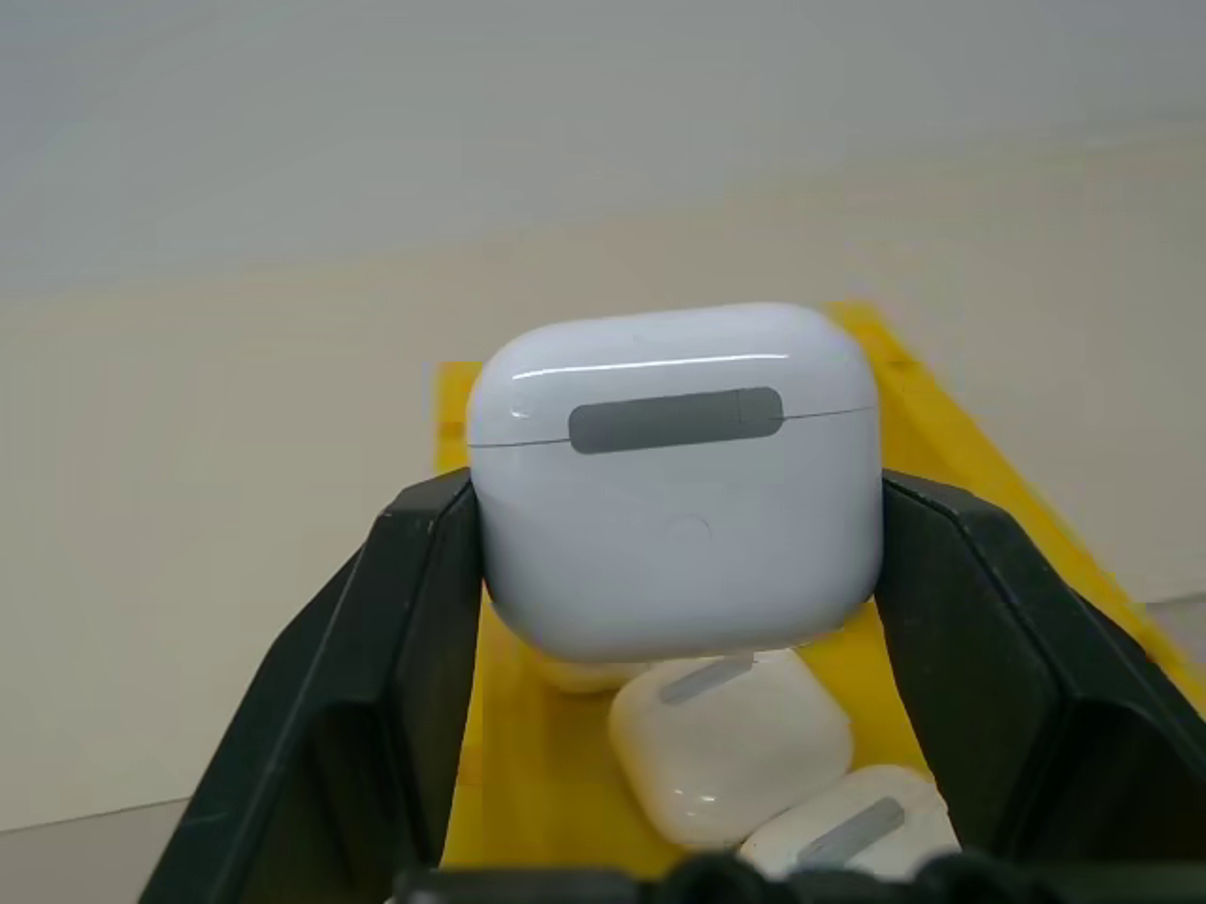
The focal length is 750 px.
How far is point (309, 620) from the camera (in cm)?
6.6
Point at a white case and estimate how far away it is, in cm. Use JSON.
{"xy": [675, 466], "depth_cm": 8.6}
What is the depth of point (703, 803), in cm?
15.1
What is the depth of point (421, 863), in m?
0.069
